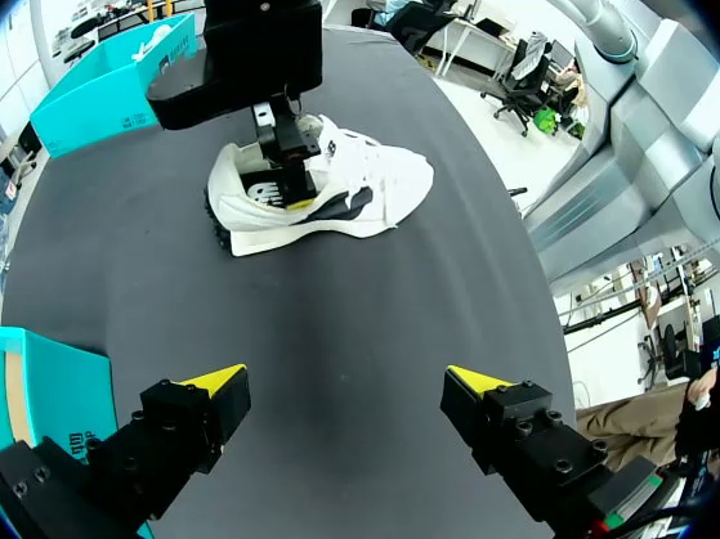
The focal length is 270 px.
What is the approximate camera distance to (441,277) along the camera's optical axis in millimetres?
346

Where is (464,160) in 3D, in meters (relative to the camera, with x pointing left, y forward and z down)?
(-0.204, 0.470, -0.211)

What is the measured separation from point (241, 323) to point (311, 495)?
7.92 inches

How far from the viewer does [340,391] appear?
0.260 m

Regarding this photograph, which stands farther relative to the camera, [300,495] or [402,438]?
[402,438]

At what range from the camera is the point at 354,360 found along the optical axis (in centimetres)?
27.7

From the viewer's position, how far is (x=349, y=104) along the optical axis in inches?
18.02

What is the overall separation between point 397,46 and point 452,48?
2794mm

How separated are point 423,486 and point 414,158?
415mm

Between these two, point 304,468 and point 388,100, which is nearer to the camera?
point 304,468

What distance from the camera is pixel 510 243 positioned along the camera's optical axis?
410 millimetres

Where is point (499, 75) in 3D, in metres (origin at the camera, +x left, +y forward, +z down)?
(-2.122, 2.898, -2.887)

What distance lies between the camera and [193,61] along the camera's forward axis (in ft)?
0.380

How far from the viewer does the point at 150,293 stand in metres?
0.242

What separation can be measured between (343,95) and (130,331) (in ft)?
1.765

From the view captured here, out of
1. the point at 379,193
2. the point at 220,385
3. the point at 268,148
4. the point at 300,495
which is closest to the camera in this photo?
the point at 220,385

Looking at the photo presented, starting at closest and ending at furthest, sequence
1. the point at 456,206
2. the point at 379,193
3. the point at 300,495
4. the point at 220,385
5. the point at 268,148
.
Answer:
the point at 220,385 < the point at 268,148 < the point at 300,495 < the point at 379,193 < the point at 456,206

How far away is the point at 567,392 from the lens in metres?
0.328

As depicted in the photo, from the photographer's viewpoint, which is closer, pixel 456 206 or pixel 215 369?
pixel 215 369

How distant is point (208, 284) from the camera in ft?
0.875

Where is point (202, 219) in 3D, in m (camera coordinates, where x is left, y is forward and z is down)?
(0.195, 0.295, -0.063)

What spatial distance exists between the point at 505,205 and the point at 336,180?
35.0 cm

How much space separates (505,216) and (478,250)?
11.9 cm
